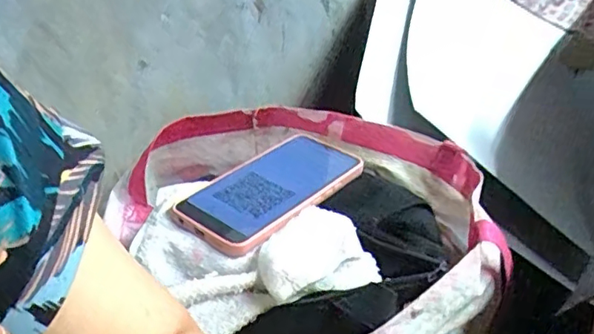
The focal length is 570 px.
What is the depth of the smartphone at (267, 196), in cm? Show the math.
Edges: (200, 238), (340, 149)
Actual size across the line of sight ≈ 13.9 cm
Apparent size = √((340 − 200)² + (238 − 149)²) = 166 px
Depth = focal length × actual size / apparent size = 570 × 13.9 / 166 = 47.7 cm
